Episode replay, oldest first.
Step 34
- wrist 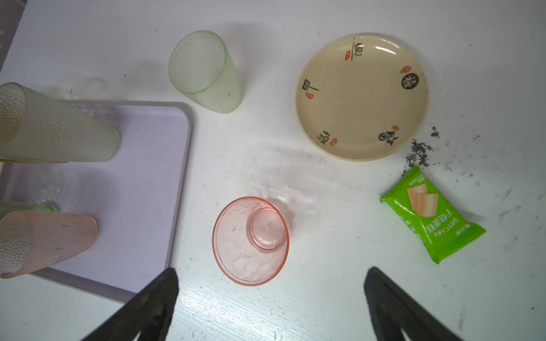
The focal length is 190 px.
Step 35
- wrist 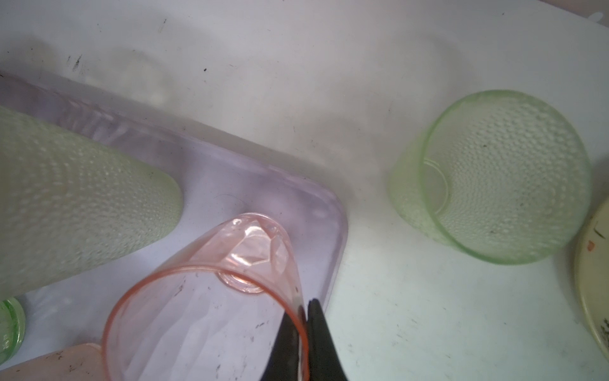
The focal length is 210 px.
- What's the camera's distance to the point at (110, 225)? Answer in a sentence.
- The point at (110, 225) lies at roughly 4.4 inches from the camera.
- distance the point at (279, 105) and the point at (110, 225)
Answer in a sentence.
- Taking depth into account, the point at (279, 105) and the point at (110, 225) are 5.4 inches apart.
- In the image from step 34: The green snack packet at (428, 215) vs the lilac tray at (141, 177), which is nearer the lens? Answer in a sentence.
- Out of the green snack packet at (428, 215) and the lilac tray at (141, 177), closest to the camera is the green snack packet.
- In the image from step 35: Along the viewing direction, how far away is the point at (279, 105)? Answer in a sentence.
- The distance from the camera to the point at (279, 105) is 7.2 inches.
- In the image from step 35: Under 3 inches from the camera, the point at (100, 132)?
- no
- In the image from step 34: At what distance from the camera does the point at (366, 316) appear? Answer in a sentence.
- In camera coordinates, the point at (366, 316) has a depth of 8.4 inches.
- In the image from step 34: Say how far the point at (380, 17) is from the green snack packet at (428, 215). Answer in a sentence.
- Taking depth into account, the point at (380, 17) and the green snack packet at (428, 215) are 9.6 inches apart.
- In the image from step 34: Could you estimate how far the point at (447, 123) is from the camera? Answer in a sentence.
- The camera sees the point at (447, 123) at a depth of 8.8 inches.
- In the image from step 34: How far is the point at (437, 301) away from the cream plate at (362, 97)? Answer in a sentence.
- The distance of the point at (437, 301) from the cream plate at (362, 97) is about 9.0 inches.
